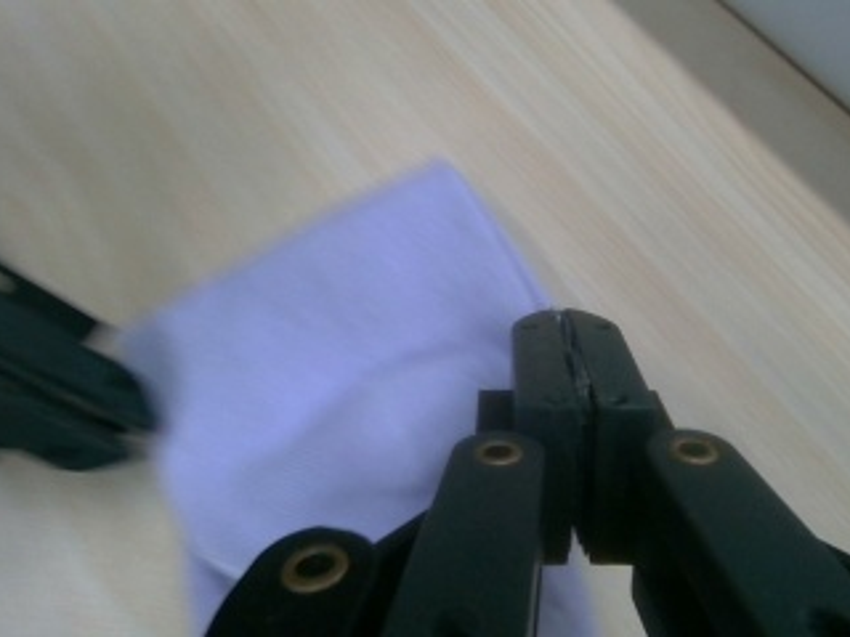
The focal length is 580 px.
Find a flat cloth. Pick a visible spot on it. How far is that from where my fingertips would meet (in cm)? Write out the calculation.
Where the fingertips would meet: pixel (552, 352), depth ≈ 11.2 cm
Flat cloth: pixel (343, 386), depth ≈ 13.7 cm
Ahead = object depth - fingertip depth = 13.7 - 11.2 = 2.5 cm
Right of the fingertips ≈ -4.7 cm
Down from the fingertips ≈ 1.0 cm
Straight-line distance = sqrt(ahead^2 + right^2 + down^2) = sqrt(2.5^2 + (-4.7)^2 + 1.0^2) = 5.4 cm
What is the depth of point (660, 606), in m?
0.066
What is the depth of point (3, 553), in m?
0.121
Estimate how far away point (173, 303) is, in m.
0.144
